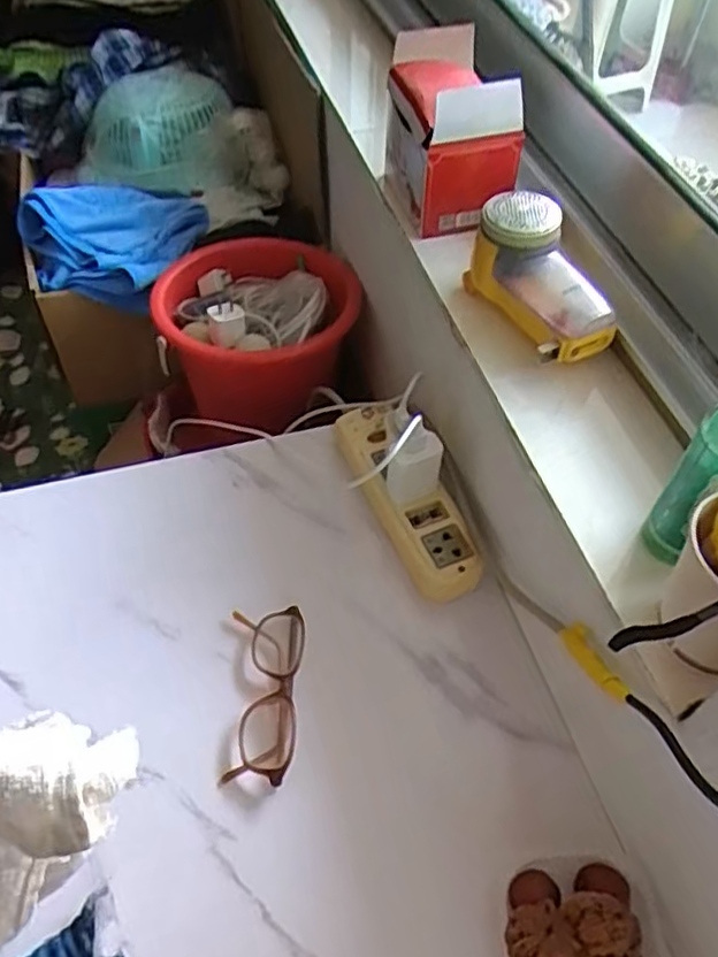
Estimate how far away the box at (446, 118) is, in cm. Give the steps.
Edge pixels: (454, 25), (454, 233)
True size ≈ 17.5 cm
Apparent size = 233 − 25 = 208 px
Focal length ≈ 740 px
Depth = focal length × true size ÷ apparent size = 740 × 17.5 ÷ 208 = 62.3 cm
